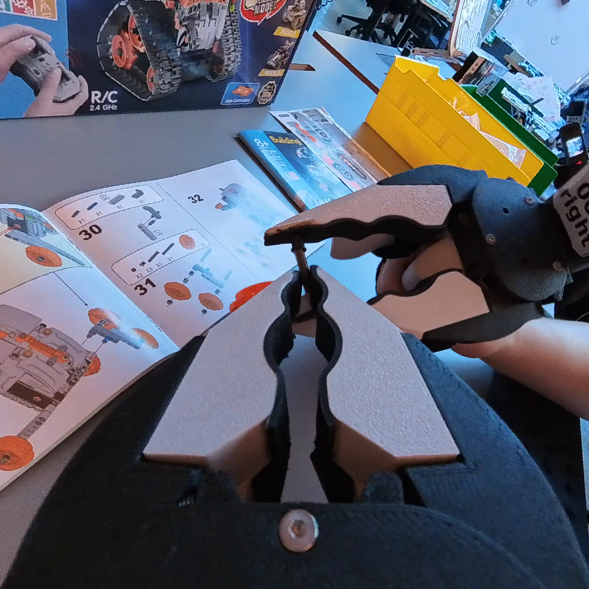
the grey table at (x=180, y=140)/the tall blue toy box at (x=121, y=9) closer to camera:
tall blue toy box
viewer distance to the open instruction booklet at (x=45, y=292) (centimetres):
17.0
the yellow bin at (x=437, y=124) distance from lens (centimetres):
50.5
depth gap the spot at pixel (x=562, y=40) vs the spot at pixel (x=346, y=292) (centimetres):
265.9
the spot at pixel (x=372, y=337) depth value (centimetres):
9.3
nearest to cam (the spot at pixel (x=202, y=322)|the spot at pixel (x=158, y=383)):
spot at pixel (x=158, y=383)
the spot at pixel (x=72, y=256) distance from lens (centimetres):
19.4
